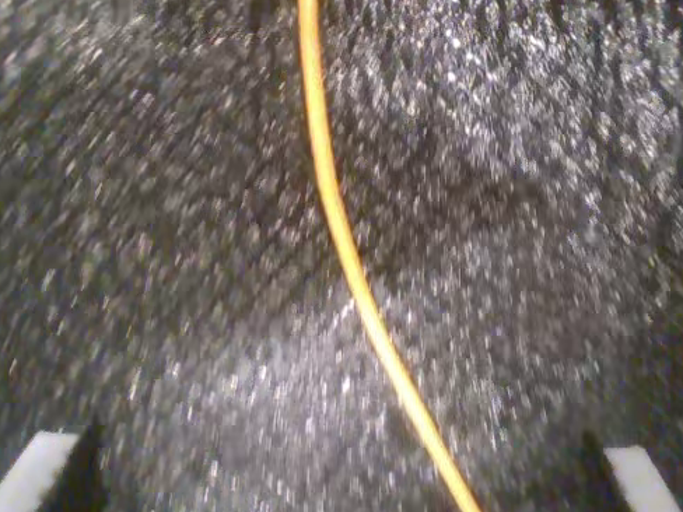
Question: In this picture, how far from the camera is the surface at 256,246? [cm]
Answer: It's roughly 28.9 centimeters from the lens.

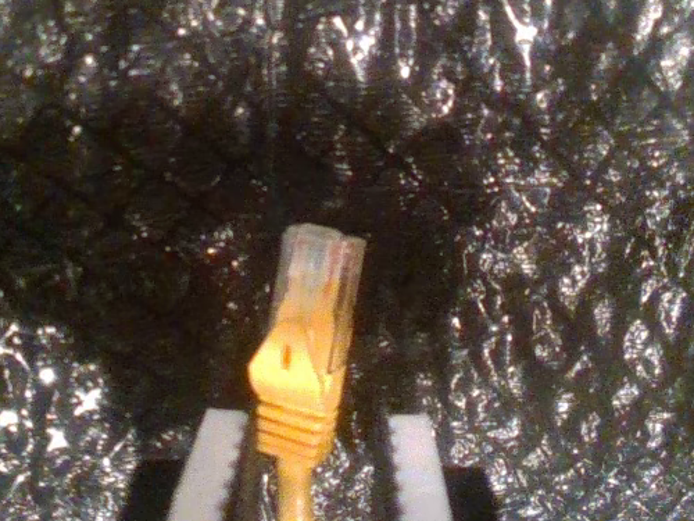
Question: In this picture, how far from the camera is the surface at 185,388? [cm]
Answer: It's roughly 13.9 centimeters from the lens.

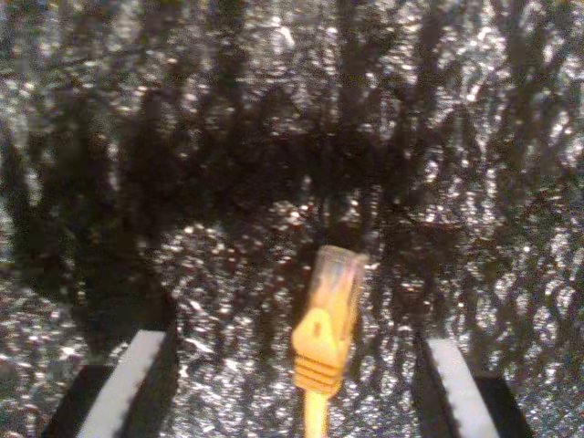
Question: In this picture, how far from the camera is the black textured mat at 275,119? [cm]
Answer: It's roughly 12.2 centimeters from the lens.

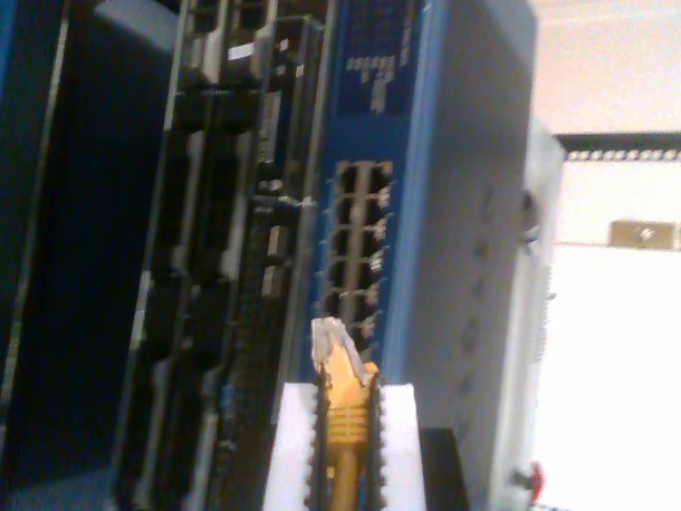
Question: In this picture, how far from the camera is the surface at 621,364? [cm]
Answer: It's roughly 276.2 centimeters from the lens.

